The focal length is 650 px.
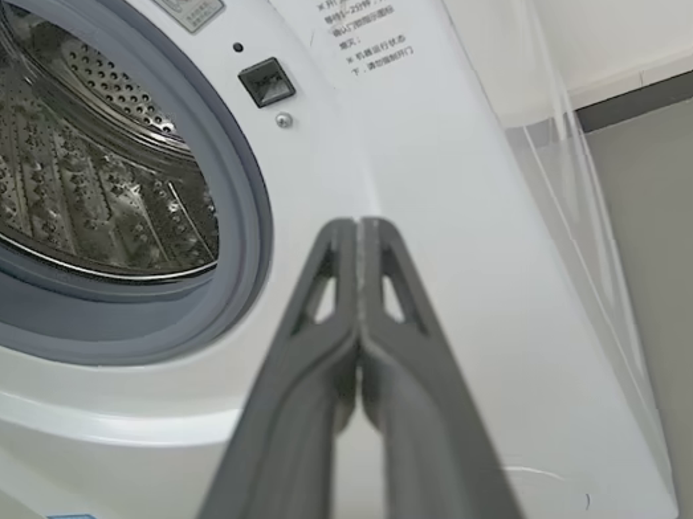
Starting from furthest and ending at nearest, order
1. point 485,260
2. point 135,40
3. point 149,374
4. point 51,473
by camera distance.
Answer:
point 51,473
point 149,374
point 485,260
point 135,40

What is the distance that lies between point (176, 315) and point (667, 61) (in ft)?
2.47

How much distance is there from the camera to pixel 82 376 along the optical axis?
54.7 cm

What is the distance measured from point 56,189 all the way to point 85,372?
314 mm

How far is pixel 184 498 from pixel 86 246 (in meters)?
0.31

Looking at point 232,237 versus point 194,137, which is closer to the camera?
point 194,137

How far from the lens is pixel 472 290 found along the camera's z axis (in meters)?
0.37

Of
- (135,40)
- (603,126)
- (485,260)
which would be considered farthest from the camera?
(603,126)

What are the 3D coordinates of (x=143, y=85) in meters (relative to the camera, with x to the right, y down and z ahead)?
(-0.105, -0.090, 0.329)

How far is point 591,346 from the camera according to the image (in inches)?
15.56

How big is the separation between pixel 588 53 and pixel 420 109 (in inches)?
27.53

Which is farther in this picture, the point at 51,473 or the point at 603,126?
the point at 603,126

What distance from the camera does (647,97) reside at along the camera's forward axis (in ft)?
2.99

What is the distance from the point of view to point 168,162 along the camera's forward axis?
2.787 ft

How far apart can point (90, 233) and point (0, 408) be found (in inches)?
9.63

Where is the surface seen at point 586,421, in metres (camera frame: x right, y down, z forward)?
(0.162, 0.109, 0.447)

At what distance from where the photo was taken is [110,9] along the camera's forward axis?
0.31 metres

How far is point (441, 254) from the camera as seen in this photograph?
14.09 inches

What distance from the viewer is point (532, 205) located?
328 millimetres

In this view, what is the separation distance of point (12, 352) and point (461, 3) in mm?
453

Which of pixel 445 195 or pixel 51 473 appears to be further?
pixel 51 473

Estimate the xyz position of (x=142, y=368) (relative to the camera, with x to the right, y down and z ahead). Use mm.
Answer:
(-162, 86, 524)

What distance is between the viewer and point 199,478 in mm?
595
